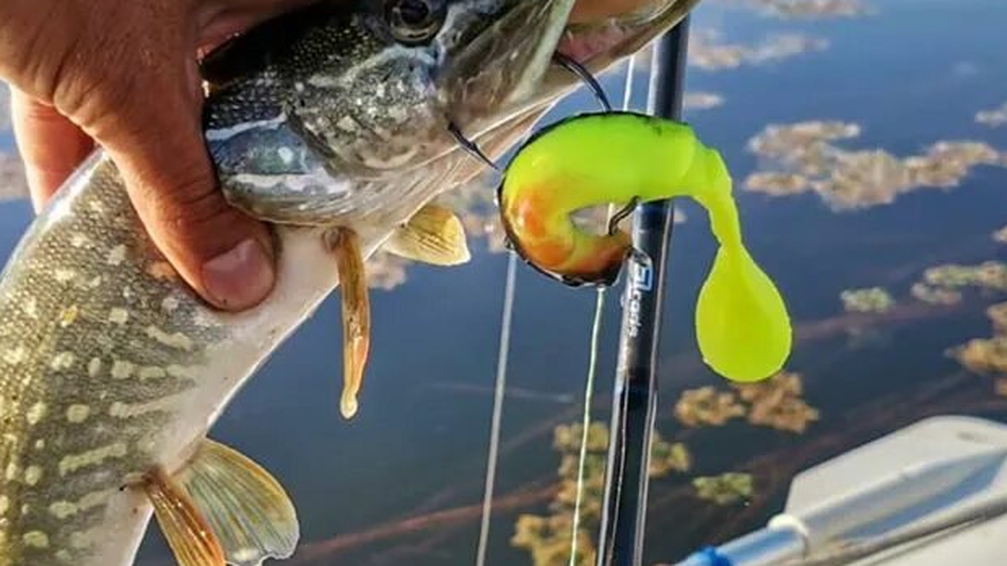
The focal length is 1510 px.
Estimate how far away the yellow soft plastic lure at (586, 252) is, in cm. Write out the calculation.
Endpoints: (503, 172), (793, 342)
True span: about 6.4 cm
Span in pixels = sqrt((793 - 503)^2 + (342 - 172)^2) = 336 px
Depth = focal length * true span / span in pixels = 1510 * 6.4 / 336 = 28.8 cm
